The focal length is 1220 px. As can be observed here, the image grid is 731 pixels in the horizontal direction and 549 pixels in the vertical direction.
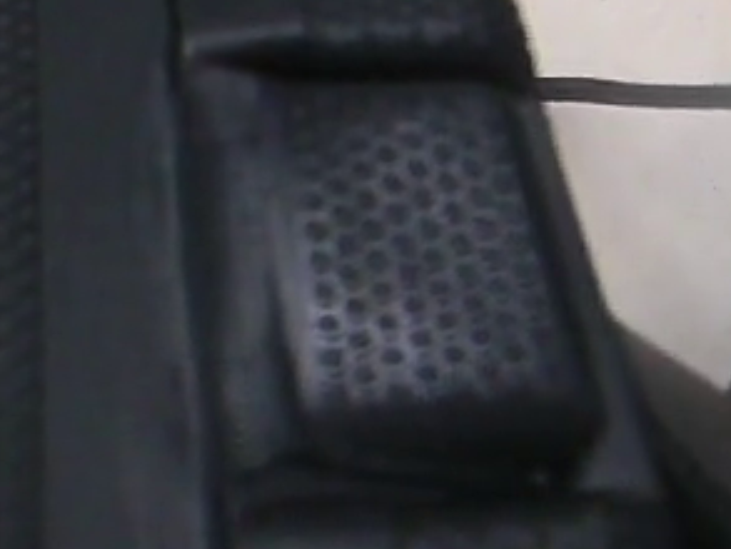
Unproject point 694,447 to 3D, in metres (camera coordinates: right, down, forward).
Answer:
(0.022, 0.012, 0.092)

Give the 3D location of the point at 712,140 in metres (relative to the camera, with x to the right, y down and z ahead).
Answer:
(0.092, -0.037, 0.347)

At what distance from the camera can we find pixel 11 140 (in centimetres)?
8.4

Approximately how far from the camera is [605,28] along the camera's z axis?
1.193 ft

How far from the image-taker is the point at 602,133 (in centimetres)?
34.7

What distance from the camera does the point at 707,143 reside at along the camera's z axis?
347 millimetres

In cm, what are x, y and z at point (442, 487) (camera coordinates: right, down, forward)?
(0.5, 1.3, 8.2)

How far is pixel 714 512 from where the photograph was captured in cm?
8.5

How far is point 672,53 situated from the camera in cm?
36.0

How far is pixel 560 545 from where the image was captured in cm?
8.0

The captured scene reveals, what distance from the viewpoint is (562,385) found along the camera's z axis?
0.084 metres

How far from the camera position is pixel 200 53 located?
0.088m
